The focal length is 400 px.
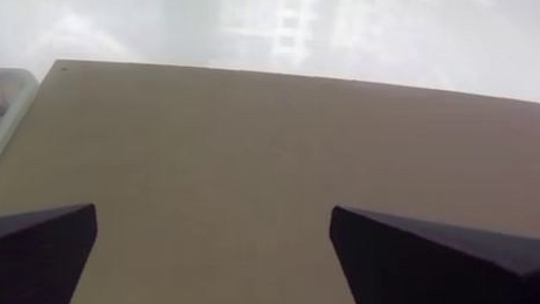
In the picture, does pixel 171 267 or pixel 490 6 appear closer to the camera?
pixel 171 267

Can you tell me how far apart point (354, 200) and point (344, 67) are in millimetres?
464

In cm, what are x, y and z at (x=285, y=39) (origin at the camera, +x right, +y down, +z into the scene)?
(3.4, -22.3, 78.1)

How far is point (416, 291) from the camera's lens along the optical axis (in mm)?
74

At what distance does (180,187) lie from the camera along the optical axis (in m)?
0.408

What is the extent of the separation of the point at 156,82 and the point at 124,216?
0.229 m

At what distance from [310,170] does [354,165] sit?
0.185 feet

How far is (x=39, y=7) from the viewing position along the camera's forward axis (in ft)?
2.257

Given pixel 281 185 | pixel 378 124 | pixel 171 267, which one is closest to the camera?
pixel 171 267

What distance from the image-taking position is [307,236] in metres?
0.387

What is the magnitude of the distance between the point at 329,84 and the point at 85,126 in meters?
0.343

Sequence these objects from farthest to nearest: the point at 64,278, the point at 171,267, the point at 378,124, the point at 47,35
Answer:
the point at 47,35 > the point at 378,124 > the point at 171,267 > the point at 64,278

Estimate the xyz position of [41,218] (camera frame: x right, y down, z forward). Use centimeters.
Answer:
(-4.8, 1.5, 7.5)

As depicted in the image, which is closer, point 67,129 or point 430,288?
point 430,288

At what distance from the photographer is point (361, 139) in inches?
19.81

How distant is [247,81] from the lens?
0.563 metres

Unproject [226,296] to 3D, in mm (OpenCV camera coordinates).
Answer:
(-34, 124, 329)

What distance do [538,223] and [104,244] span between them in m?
0.506

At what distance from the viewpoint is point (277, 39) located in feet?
2.561

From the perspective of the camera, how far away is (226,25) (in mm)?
755

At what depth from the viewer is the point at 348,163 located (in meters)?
0.470

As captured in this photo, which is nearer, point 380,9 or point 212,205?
point 212,205

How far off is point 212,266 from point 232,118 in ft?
0.681
